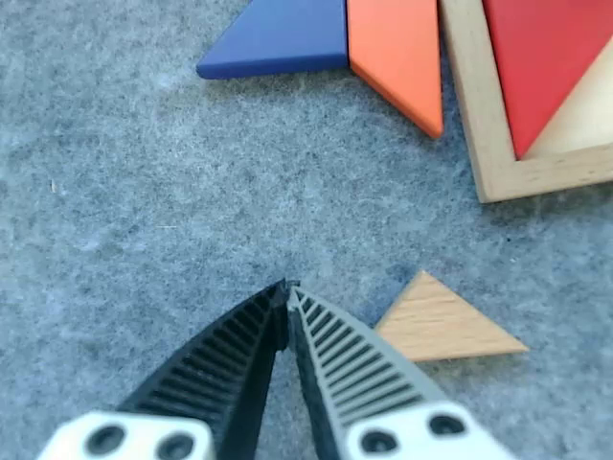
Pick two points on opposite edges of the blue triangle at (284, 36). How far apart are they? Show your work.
Actual size ≈ 3.8 cm
Endpoints: (217, 40), (346, 34)
Size in pixels = √((346 − 217)² + (40 − 34)²) = 129 px
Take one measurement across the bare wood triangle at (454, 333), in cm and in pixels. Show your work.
Actual size ≈ 1.7 cm
Endpoints: (435, 359), (473, 308)
Size in pixels = √((473 − 435)² + (359 − 308)²) = 64 px
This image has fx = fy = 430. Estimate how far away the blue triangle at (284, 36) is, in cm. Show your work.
Depth = focal length × actual size / size in pixels = 430 × 3.8 / 129 = 12.7 cm
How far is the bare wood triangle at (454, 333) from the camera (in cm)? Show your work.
Depth = focal length × actual size / size in pixels = 430 × 1.7 / 64 = 11.4 cm
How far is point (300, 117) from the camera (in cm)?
13.0
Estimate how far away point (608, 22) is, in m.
0.112
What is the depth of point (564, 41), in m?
0.113
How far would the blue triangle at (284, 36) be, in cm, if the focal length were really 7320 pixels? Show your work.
Depth = focal length × actual size / size in pixels = 7320 × 3.8 / 129 = 215.6 cm
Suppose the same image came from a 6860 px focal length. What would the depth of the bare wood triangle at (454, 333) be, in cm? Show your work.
Depth = focal length × actual size / size in pixels = 6860 × 1.7 / 64 = 182.2 cm
